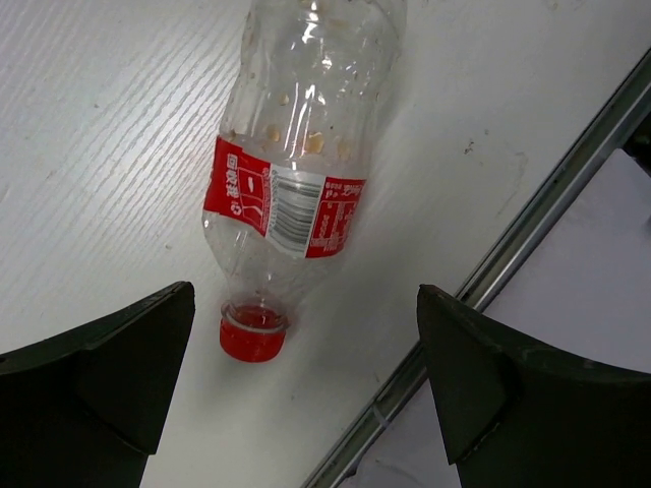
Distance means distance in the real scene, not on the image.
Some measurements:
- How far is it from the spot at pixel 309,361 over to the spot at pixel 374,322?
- 0.040 meters.
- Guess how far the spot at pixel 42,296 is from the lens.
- 0.191 meters.
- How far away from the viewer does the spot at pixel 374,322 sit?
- 0.209 meters.
